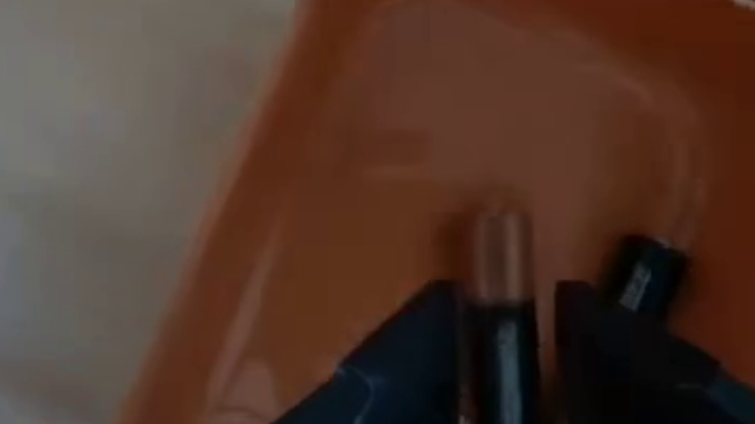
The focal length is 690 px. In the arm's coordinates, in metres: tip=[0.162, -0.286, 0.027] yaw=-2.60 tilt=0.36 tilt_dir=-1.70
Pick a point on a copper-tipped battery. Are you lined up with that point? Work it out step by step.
Copper-tipped battery: at (499, 295)
Where the gripper would land: (462, 277)
Offset right in the picture ≈ 0.007 m
Offset up in the picture ≈ -0.004 m
Picture right, in the arm's axes = (cos(yaw), sin(yaw)) = (cos(-2.60), sin(-2.60)) = (-0.857, -0.516)
Picture up, in the arm's axes = (-sin(yaw), cos(yaw)) = (0.516, -0.857)
Move = offset right * picture right + offset up * picture up = 0.007 * (-0.857, -0.516) + (-0.004) * (0.516, -0.857) = (-0.008, 0.000) m
Target = tip + move = (0.162, -0.286) + (-0.008, 0.000) = (0.154, -0.286) m
Length of the move = sqrt((-0.008)^2 + 0.000^2) = 0.008 m
Lined up (within 0.02 m)? 0.008 < 0.02, so yes
